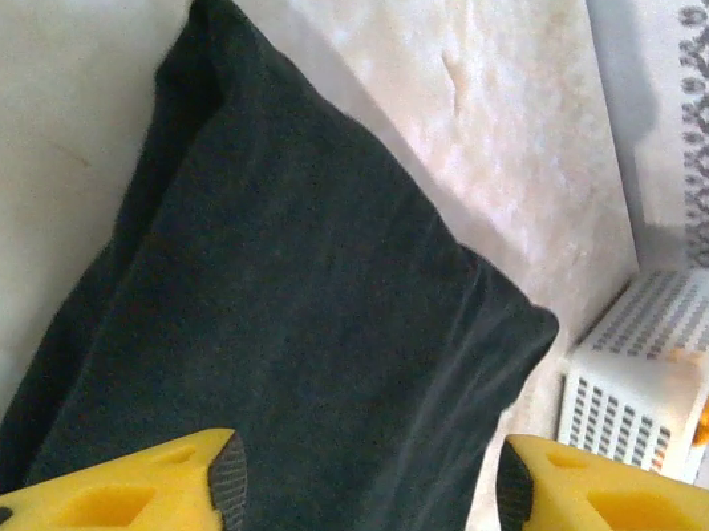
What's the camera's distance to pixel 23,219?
11.7 centimetres

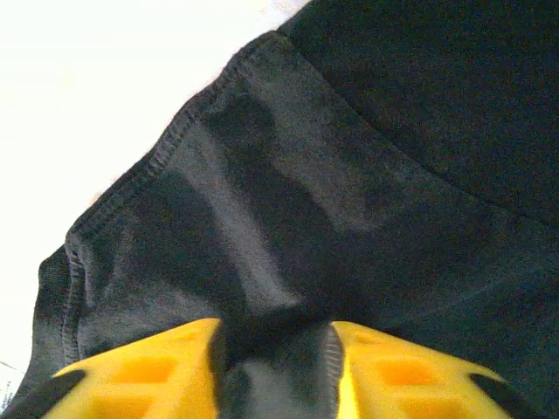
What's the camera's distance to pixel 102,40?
14.8 centimetres

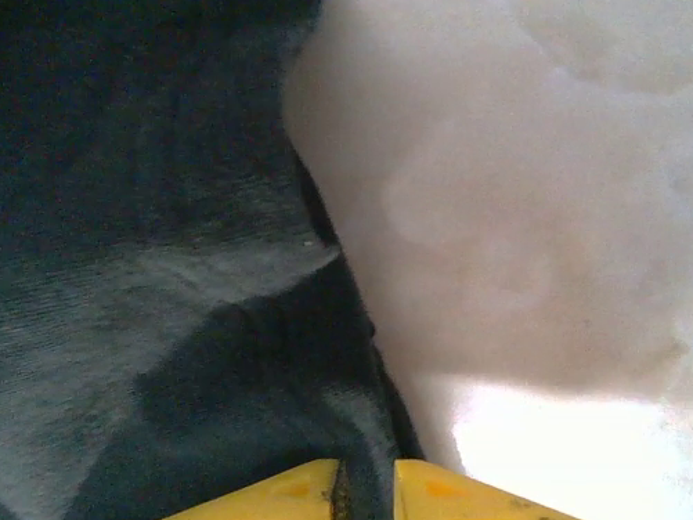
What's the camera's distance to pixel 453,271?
10.2 centimetres

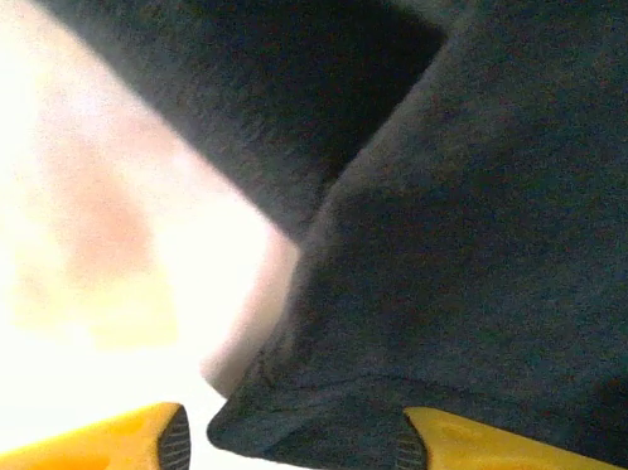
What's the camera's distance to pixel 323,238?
9.1 centimetres

